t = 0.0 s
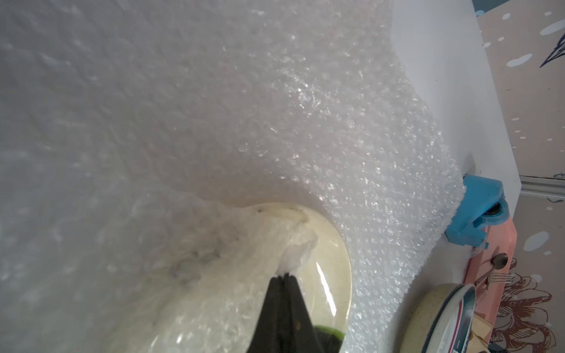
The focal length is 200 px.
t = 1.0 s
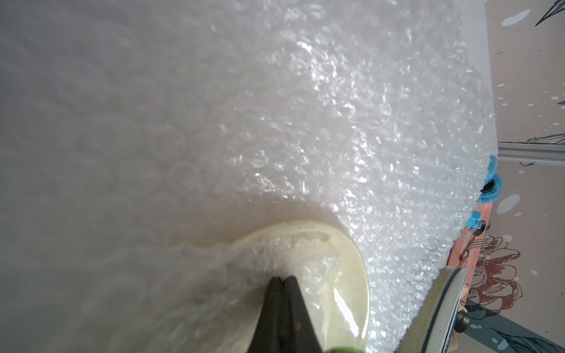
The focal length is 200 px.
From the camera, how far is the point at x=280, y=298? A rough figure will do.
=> Around 8 centimeters.
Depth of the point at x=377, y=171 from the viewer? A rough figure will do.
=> Around 12 centimeters.
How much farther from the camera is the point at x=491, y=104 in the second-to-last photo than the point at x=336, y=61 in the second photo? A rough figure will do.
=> 27 centimeters.
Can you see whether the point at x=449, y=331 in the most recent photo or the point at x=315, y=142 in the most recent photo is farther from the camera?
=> The point at x=449, y=331 in the most recent photo.
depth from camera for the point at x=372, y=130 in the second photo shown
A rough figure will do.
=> Around 11 centimeters.
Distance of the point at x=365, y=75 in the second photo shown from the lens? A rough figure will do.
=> Around 9 centimeters.
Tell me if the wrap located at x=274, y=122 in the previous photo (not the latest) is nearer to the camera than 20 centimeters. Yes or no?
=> Yes.
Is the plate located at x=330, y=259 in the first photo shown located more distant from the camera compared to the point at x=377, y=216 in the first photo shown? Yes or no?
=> No.
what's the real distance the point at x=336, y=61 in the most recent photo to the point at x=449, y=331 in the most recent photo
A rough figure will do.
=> Around 30 centimeters.
